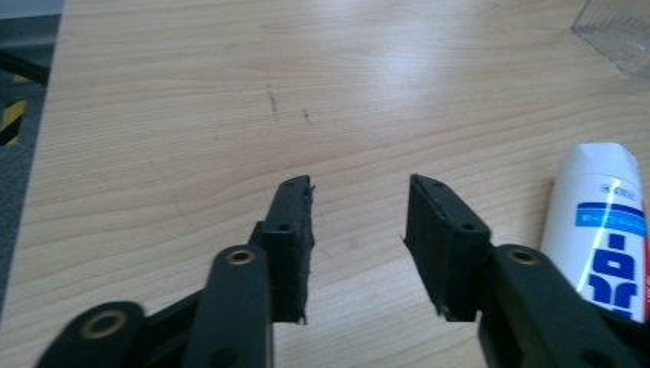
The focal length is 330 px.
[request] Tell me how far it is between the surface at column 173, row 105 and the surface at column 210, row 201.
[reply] 3.5 in
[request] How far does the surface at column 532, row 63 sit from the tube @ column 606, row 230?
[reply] 7.5 in
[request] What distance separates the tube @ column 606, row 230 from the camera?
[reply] 6.5 in
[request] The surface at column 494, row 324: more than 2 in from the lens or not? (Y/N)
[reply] Y
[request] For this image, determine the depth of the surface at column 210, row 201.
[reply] 7.6 in
